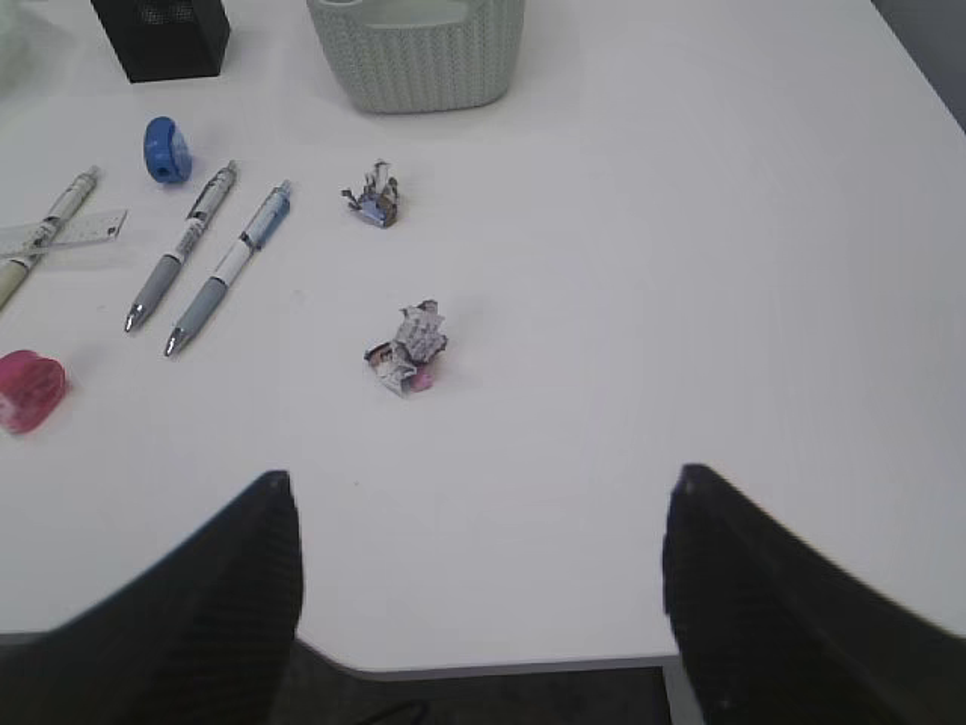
[request] Sideways, where's the pink sharpener compared to the fingertips? (in cm) Leave out the unit. Positive means right.
[reply] -23.0
[request] From the tips of the fingers, how far forward along the approach axis is the pink sharpener? (in cm) Leave out the unit.
[reply] 25.3
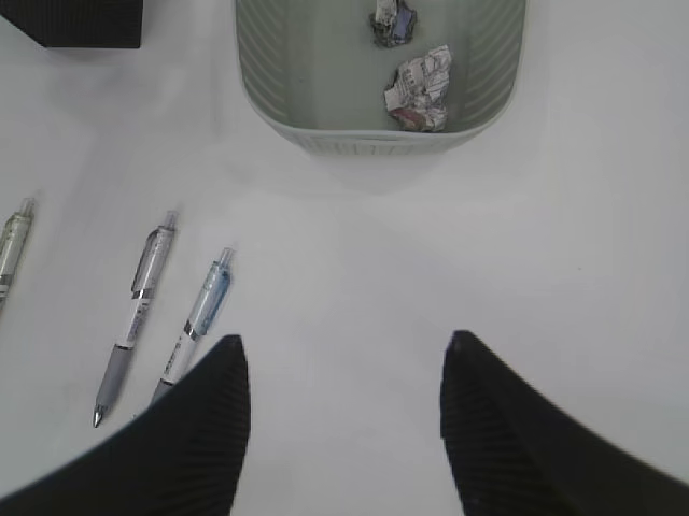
[request] Sideways, where's the pen holder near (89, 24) compared to the fingertips? (in cm) Leave out the unit. Positive means right.
[reply] -16.0
[request] From the tips of the fingers, how far forward along the approach axis is the basket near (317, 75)? (in cm) Leave out the unit.
[reply] 29.0
